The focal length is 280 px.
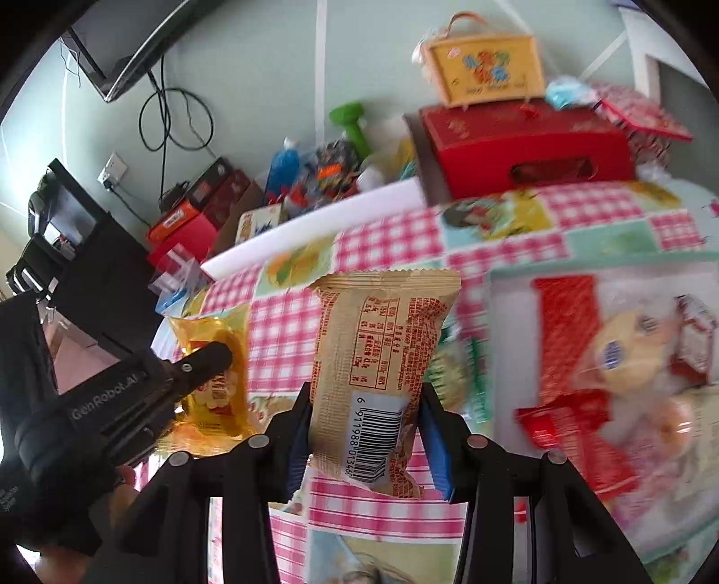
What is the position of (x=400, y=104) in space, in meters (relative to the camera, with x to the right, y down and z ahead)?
(0.076, -0.444, 0.451)

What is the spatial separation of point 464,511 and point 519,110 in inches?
20.25

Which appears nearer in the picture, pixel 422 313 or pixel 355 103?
pixel 422 313

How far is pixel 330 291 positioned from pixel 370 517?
171mm

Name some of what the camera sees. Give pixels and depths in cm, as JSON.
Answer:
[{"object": "orange packet", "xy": [216, 382], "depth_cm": 14.8}, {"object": "pale tray", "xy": [503, 324], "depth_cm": 20.3}, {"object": "beige snack packet", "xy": [382, 360], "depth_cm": 9.7}]

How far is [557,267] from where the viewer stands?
185 millimetres

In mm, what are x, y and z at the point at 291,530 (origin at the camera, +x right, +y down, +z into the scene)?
(-63, 183, 180)

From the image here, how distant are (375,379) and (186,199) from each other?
60.0 centimetres

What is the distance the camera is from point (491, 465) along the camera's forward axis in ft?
0.208

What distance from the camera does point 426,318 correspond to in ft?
0.334

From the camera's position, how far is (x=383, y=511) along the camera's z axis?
16.8 cm

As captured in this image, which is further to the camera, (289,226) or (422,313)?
(289,226)

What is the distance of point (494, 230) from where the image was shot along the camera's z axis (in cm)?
24.8

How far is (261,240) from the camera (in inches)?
15.53

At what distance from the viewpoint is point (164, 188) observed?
0.594 meters

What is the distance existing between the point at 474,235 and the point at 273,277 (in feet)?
0.835

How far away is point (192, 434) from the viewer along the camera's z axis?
0.448ft

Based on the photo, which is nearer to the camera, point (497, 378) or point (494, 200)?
point (497, 378)
